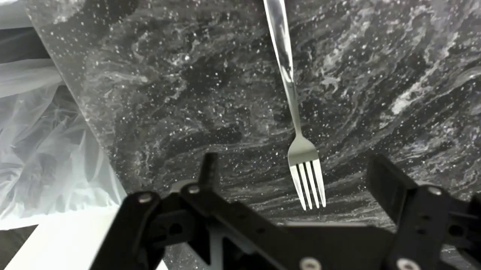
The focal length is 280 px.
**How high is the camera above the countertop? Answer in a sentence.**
The camera is at 0.200 metres.

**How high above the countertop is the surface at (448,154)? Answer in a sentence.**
It's 0.000 metres up.

